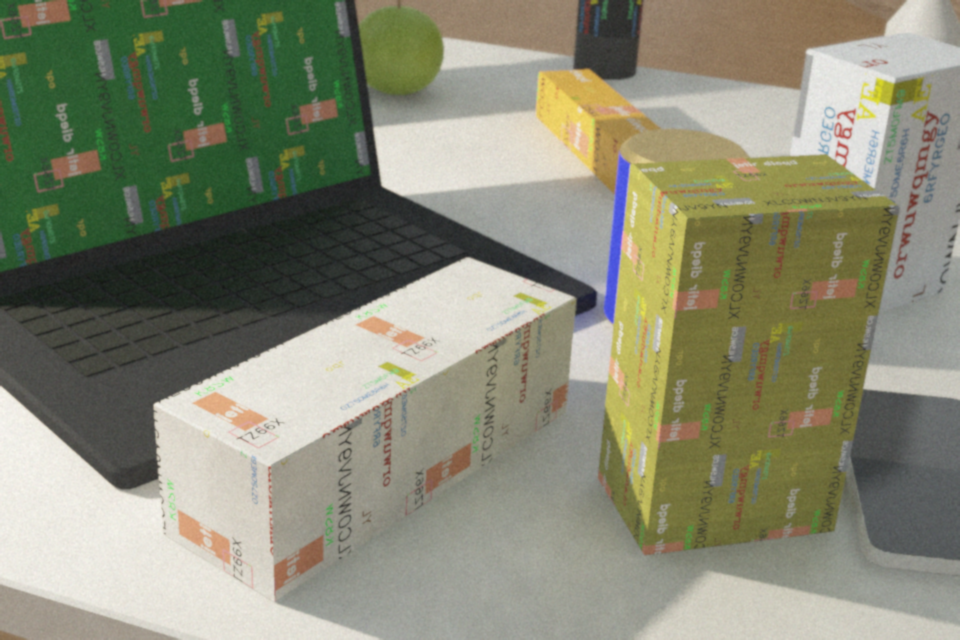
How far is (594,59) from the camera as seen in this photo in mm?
1247

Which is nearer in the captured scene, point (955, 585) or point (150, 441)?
point (955, 585)

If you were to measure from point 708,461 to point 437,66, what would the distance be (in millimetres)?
654

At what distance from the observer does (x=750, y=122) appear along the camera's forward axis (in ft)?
3.810

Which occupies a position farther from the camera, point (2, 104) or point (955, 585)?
point (2, 104)

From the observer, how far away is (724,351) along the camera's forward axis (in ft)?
1.845

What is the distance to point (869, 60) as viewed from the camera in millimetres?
781

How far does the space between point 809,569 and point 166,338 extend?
36.0 cm

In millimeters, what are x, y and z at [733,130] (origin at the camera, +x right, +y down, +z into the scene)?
(214, -160, 1140)

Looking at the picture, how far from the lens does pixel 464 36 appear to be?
4.322 meters

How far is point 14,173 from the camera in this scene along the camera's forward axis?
781 millimetres

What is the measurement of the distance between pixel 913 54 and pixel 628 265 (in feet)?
1.014

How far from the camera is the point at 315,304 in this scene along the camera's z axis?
2.572 feet

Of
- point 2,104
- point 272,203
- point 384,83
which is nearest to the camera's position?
point 2,104

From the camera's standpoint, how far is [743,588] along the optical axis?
58.5 centimetres

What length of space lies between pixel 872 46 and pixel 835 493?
32.0 cm

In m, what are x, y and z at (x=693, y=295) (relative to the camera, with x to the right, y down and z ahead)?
(0.086, -0.010, 0.546)
